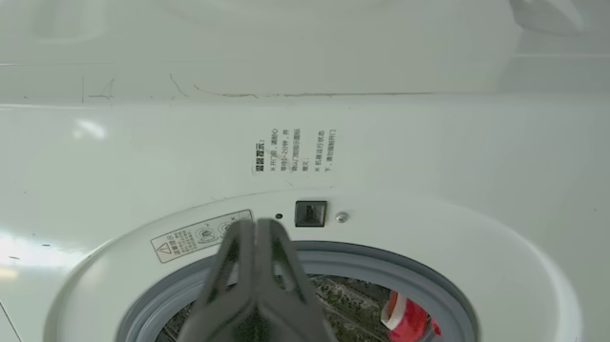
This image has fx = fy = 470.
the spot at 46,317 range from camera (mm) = 355
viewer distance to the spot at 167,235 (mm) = 337
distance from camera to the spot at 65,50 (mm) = 306
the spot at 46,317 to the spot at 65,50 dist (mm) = 215
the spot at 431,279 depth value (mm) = 390
